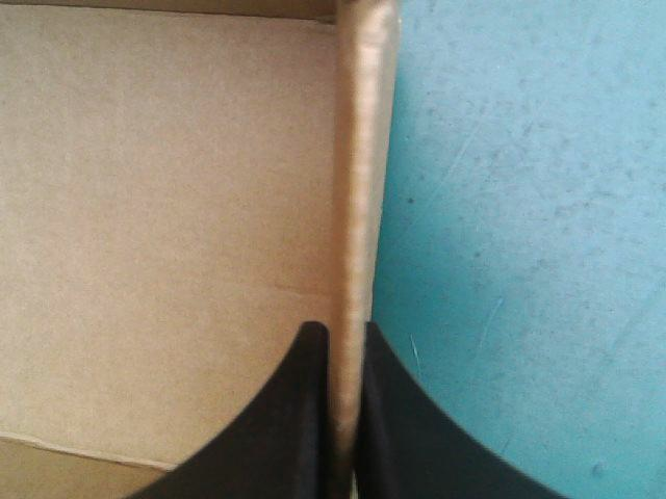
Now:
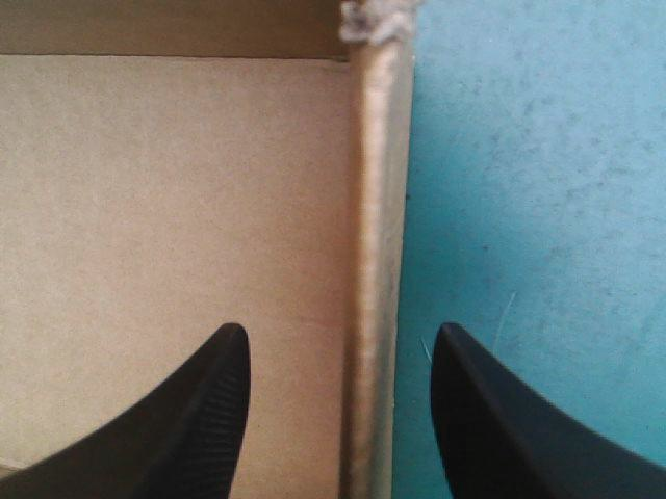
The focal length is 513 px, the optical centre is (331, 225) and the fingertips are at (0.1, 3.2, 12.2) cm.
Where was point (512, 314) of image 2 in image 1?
[497, 319]
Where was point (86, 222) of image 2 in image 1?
[59, 183]
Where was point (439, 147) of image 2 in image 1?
[444, 157]
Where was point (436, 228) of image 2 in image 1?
[434, 230]
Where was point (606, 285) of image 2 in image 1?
[585, 298]
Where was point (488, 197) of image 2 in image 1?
[484, 207]
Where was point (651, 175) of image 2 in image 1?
[633, 200]
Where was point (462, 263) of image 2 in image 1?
[455, 266]
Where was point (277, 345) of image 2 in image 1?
[253, 312]
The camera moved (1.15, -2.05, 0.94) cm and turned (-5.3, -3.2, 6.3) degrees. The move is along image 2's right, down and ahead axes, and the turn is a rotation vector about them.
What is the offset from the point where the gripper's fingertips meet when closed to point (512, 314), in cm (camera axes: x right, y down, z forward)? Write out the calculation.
In image 1: (497, 319)
Lens distortion: small
Without the rotation = (497, 319) rotated by (5.3, 3.2, -6.3) degrees = (534, 252)
Parallax in y = 252 - 314 = -62 px
Pixels from centre = 252 - 225 = 27 px
Depth = (focal length * move down - pixels from centre * move ahead) / parallax = (513 * (-2.05) - 27 * 0.94) / (-62) = (-1051.65 - 25.38) / (-62) = -1077.03 / (-62) = 17.4 cm
Right of the camera = (x - centre x) * depth / focal length = (512 - 331) * 17.4 / 513 = 6.1 cm
Down from the camera = (y - centre y) * depth / focal length = (314 - 225) * 17.4 / 513 = 3.0 cm
Offset = (right, down, depth) - fingertips = (6.1, 3.0, 17.4) - (0.1, 3.2, 12.2) = (6.0, -0.2, 5.2) cm
Between the fingers? no
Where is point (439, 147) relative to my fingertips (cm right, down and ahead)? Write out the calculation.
In image 1: (444, 157)
Lens distortion: small
Without the rotation = (444, 157) rotated by (5.3, 3.2, -6.3) degrees = (466, 93)
Parallax in y = 93 - 147 = -54 px
Pixels from centre = 93 - 225 = -132 px
Depth = (focal length * move down - pixels from centre * move ahead) / parallax = (513 * (-2.05) - (-132) * 0.94) / (-54) = (-1051.65 - (-124.08)) / (-54) = -927.57 / (-54) = 17.2 cm
Right of the camera = (x - centre x) * depth / focal length = (439 - 331) * 17.2 / 513 = 3.6 cm
Down from the camera = (y - centre y) * depth / focal length = (147 - 225) * 17.2 / 513 = -2.6 cm
Offset = (right, down, depth) - fingertips = (3.6, -2.6, 17.2) - (0.1, 3.2, 12.2) = (3.5, -5.8, 5.0) cm
Between the fingers? no
